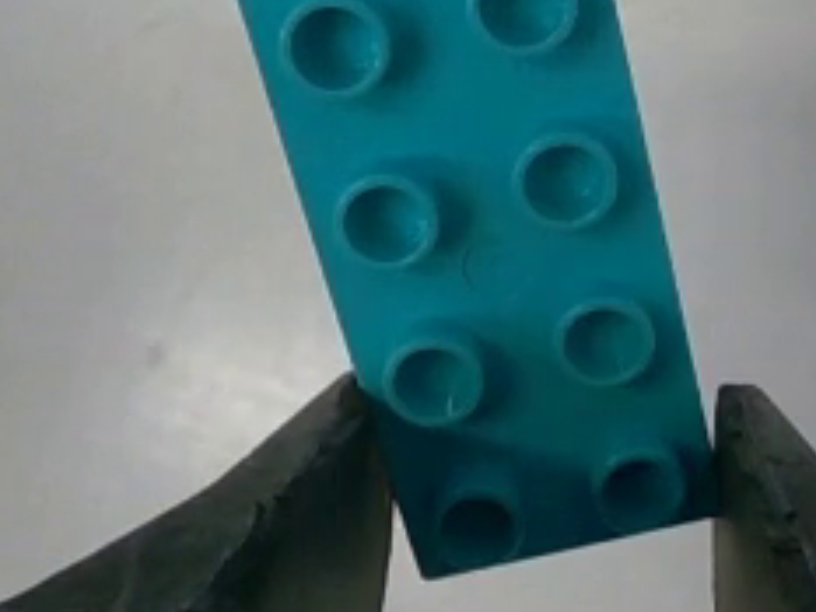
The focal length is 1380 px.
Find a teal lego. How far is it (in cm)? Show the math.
Position in the image: (439, 40)
Endpoints: (325, 265), (652, 189)
Size in the image = √((652 − 325)² + (265 − 189)²) = 336 px
True size ≈ 3.3 cm
Distance from the camera = focal length × true size / size in the image = 1380 × 3.3 / 336 = 13.6 cm
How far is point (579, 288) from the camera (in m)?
0.139
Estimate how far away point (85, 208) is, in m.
0.281
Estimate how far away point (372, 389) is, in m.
0.139
